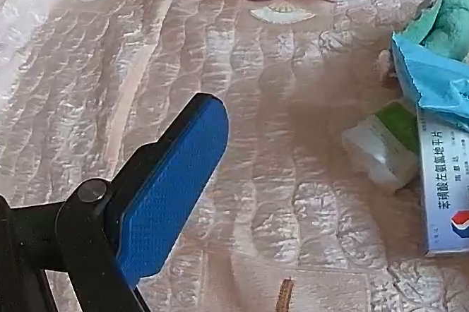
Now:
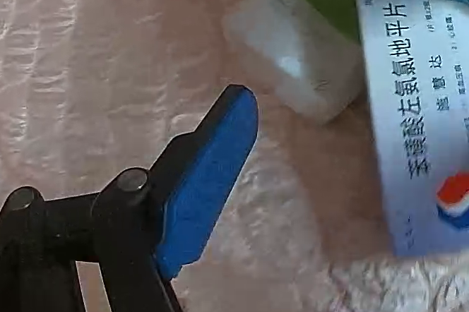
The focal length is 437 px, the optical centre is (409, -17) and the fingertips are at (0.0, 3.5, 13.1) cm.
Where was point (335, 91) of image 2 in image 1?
[401, 175]
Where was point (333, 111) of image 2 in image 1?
[400, 185]
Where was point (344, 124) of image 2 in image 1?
[402, 195]
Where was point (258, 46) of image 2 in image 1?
[363, 147]
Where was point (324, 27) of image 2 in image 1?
[398, 145]
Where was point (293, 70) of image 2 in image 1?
[381, 161]
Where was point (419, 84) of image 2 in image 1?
[447, 167]
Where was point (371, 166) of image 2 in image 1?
[416, 214]
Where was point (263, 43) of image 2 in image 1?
[365, 146]
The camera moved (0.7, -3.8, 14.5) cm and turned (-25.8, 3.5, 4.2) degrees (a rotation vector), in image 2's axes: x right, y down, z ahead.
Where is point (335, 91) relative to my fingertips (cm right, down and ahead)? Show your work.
Same point in image 1: (401, 175)
Lens distortion: too large to triangulate
Estimated depth ≈ 14.0 cm
Right of the camera = (x - centre x) * depth / focal length = (335 - 409) * 14.0 / 437 = -2.4 cm
Down from the camera = (y - centre y) * depth / focal length = (91 - (-17)) * 14.0 / 437 = 3.5 cm
From the fingertips = (right, down, depth) - fingertips = (-2.4, 3.5, 14.0) - (0.0, 3.5, 13.1) = (-2.4, 0.0, 0.9) cm
Between the fingers? maybe
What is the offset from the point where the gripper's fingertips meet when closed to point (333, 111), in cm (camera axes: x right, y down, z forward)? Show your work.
Same point in image 1: (400, 185)
Lens distortion: too large to triangulate
Estimated depth ≈ 14.1 cm
Right of the camera ≈ -2.5 cm
Down from the camera ≈ 4.3 cm
From the fingertips = (right, down, depth) - fingertips = (-2.5, 4.3, 14.1) - (0.0, 3.5, 13.1) = (-2.5, 0.8, 1.0) cm
Between the fingers? maybe
